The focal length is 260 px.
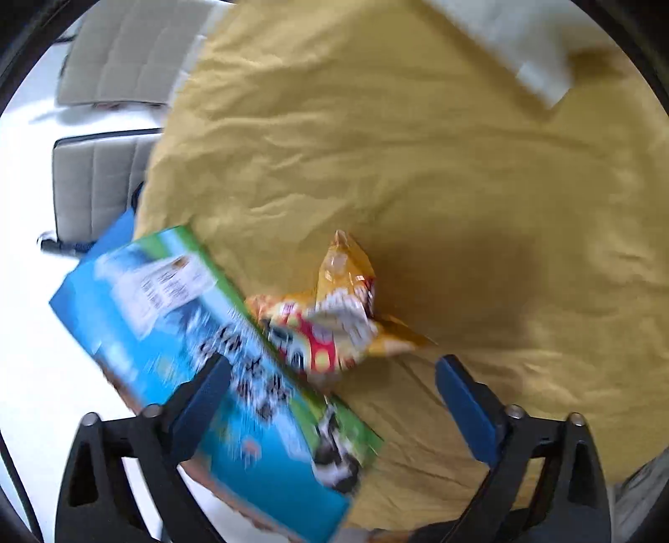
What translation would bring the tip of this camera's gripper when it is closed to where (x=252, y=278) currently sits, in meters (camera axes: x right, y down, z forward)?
(-0.059, -0.040, 0.048)

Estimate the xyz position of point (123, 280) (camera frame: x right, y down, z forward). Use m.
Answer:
(-0.138, -0.002, 0.128)

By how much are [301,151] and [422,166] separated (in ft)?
0.210

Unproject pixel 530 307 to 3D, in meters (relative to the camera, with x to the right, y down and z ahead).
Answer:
(0.099, 0.012, 0.102)

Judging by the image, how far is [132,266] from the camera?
13.8 cm

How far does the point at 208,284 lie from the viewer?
0.171m

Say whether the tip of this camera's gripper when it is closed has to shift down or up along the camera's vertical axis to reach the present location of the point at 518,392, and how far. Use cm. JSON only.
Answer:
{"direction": "down", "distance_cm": 3.0}

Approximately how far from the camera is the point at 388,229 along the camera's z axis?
0.404 feet

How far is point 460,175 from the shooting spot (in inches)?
3.81

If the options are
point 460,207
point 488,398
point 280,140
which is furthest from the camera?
point 280,140

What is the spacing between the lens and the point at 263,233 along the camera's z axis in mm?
157

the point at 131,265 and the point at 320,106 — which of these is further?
the point at 131,265

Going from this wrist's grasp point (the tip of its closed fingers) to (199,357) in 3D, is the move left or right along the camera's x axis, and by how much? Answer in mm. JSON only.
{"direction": "left", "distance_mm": 82}

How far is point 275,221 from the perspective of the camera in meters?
0.150

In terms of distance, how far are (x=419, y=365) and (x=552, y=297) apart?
0.088 m

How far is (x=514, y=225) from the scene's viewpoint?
0.094m

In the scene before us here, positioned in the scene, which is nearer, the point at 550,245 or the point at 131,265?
the point at 550,245

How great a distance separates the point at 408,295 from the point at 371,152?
0.074 metres

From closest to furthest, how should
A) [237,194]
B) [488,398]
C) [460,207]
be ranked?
[488,398] → [460,207] → [237,194]

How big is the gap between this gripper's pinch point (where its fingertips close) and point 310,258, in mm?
57

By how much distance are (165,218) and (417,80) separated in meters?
0.225

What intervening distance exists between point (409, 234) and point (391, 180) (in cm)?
2.7

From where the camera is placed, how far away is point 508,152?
0.082 m

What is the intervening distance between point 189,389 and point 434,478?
235mm

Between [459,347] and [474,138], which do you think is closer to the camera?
[474,138]

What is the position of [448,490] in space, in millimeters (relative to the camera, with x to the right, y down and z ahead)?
(120, 218, 184)

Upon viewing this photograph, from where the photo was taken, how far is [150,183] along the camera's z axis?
0.189 m
